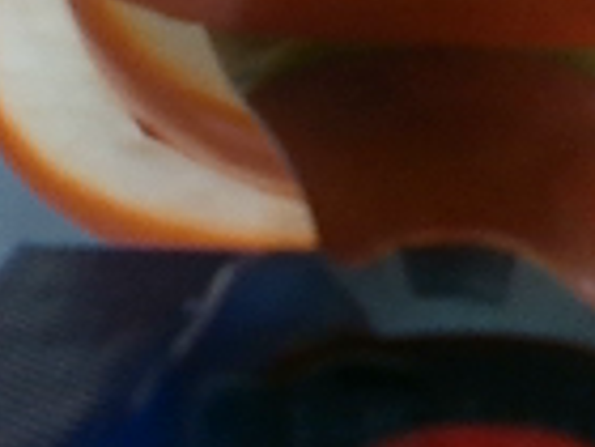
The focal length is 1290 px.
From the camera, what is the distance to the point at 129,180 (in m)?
0.114

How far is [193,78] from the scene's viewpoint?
0.101 m

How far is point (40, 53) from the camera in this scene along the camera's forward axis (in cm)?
11.6

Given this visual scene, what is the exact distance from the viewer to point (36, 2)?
117 millimetres

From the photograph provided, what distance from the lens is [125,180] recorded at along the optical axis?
11.4cm

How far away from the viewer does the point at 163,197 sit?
4.48 inches

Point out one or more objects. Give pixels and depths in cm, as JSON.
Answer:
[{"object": "twin slice", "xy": [70, 83], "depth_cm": 11.6}]

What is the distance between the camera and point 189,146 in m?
0.108
